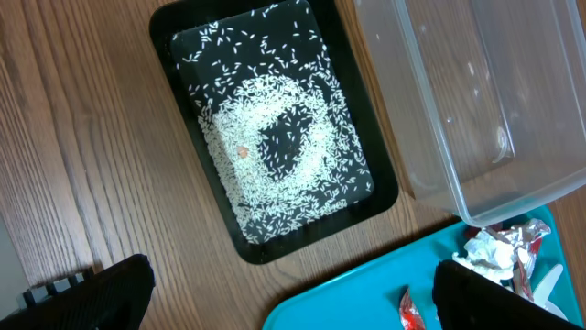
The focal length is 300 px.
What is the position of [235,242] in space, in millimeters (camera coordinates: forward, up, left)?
(323, -83, 63)

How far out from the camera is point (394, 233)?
0.37m

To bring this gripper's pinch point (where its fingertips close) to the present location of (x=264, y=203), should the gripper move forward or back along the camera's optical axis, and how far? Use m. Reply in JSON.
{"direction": "forward", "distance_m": 0.243}

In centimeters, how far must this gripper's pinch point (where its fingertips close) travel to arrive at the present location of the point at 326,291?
28.6

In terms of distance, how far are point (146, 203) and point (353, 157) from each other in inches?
9.37

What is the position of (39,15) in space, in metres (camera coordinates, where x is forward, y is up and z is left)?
(0.296, 0.151, 0.254)

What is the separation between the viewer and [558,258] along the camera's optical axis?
406 millimetres

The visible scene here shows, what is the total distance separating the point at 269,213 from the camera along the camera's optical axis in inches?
13.36

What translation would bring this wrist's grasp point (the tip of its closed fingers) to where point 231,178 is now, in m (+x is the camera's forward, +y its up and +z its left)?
(0.235, 0.020, 0.068)

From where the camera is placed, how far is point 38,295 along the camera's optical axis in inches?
11.05

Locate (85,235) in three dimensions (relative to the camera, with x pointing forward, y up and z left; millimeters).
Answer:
(306, -72, 216)

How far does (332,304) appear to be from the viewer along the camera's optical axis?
35.5 cm

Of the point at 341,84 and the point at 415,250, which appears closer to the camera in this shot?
the point at 341,84

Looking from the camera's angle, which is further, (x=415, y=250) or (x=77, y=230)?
(x=415, y=250)

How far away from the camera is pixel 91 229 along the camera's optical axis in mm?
307

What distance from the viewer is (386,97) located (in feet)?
1.17

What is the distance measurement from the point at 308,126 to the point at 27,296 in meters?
0.33

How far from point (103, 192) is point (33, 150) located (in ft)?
0.26

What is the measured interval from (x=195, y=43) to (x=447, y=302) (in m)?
0.33

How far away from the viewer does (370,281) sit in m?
0.36

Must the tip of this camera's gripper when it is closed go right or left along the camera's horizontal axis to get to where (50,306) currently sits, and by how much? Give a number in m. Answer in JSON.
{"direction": "left", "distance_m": 0.049}

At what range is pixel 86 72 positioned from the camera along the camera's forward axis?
304 millimetres

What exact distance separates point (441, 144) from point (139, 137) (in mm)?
302

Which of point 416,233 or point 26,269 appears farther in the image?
point 416,233

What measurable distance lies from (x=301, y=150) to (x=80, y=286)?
28.5cm
